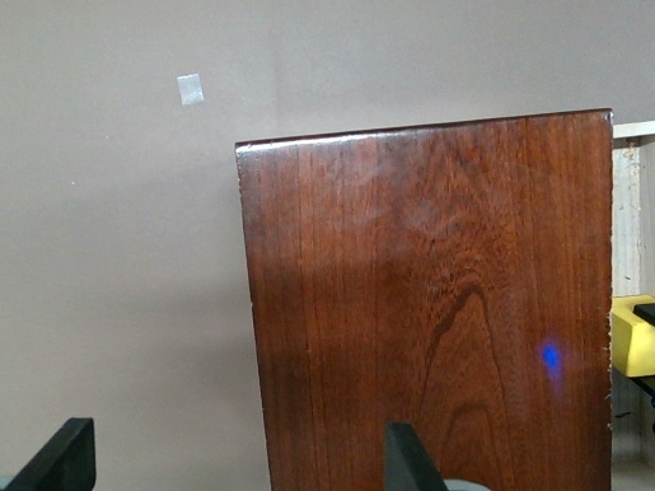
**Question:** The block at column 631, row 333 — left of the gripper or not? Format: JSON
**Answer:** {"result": false}

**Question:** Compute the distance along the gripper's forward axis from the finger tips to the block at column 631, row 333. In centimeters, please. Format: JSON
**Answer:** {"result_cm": 22}

